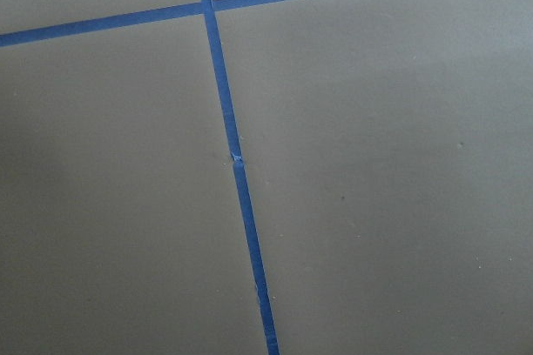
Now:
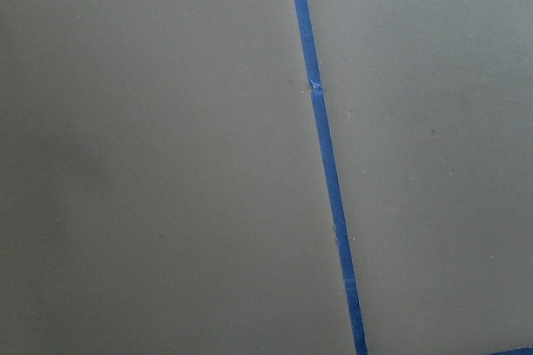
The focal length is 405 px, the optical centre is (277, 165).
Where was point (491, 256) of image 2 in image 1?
[398, 310]
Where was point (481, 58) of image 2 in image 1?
[382, 135]
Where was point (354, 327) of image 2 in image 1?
out of view
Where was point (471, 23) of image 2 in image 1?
[372, 105]
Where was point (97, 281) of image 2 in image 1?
[26, 344]
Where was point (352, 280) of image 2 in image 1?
[273, 336]
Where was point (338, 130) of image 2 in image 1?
[258, 198]
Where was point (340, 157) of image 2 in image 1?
[260, 222]
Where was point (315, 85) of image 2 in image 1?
[236, 158]
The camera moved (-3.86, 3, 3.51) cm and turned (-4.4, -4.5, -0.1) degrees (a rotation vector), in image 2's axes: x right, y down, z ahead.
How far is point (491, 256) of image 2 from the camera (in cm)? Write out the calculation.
Match in image 1: (398, 310)
Lens distortion: small
Without the rotation = (398, 310) rotated by (4.4, 4.5, 0.1) degrees = (430, 279)
Disparity in x = 430 - 491 = -61 px
Pixels from centre = 430 - 277 = 153 px
Depth = (focal length * move right - pixels from centre * move ahead) / disparity = (405 * (-3.86) - 153 * 3.51) / (-61) = (-1563.3 - 537.03) / (-61) = -2100.33 / (-61) = 34.4 cm
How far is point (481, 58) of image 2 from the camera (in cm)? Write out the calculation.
Match in image 1: (382, 135)
Lens distortion: small
Without the rotation = (382, 135) rotated by (4.4, 4.5, 0.1) degrees = (418, 103)
Disparity in x = 418 - 481 = -63 px
Pixels from centre = 418 - 277 = 141 px
Depth = (focal length * move right - pixels from centre * move ahead) / disparity = (405 * (-3.86) - 141 * 3.51) / (-63) = (-1563.3 - 494.91) / (-63) = -2058.21 / (-63) = 32.7 cm
